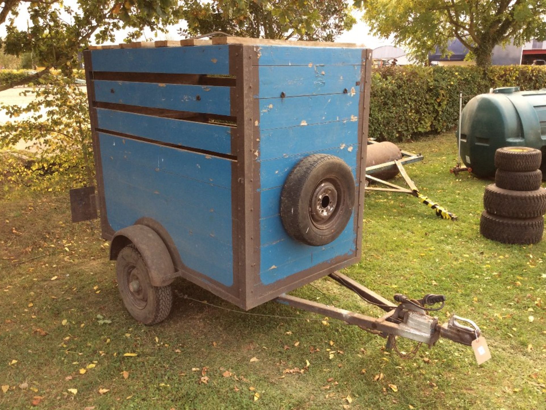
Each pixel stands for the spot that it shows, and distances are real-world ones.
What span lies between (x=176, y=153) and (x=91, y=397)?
1.92 m

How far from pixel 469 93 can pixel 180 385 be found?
15.0 metres

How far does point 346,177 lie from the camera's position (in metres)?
3.79

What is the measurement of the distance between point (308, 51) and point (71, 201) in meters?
3.08

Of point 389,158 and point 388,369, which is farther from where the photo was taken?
point 389,158

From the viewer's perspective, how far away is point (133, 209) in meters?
4.52

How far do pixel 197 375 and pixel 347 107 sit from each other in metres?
2.41

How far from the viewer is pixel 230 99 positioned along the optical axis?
321 centimetres

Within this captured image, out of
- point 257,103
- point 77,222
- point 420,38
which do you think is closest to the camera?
point 257,103

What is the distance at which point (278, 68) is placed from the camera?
3.27 metres

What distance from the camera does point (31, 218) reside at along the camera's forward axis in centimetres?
735

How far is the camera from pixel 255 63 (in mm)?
3121

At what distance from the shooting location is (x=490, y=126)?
9110 millimetres

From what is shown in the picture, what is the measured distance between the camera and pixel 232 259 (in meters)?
3.56

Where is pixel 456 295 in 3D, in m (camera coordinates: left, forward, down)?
(-1.90, 4.98, 0.94)

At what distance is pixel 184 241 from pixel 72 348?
1.35 meters

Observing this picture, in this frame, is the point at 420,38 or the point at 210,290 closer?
the point at 210,290

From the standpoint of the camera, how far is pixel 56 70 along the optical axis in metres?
6.82

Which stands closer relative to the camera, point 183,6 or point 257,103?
point 257,103

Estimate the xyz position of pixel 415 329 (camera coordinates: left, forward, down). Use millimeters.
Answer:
(-1021, 3439, 888)

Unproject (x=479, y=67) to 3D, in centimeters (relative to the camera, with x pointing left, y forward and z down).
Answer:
(-703, 1638, -467)

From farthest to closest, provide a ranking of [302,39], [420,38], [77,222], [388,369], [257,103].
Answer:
[420,38] → [302,39] → [77,222] → [388,369] → [257,103]

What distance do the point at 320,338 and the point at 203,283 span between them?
116cm
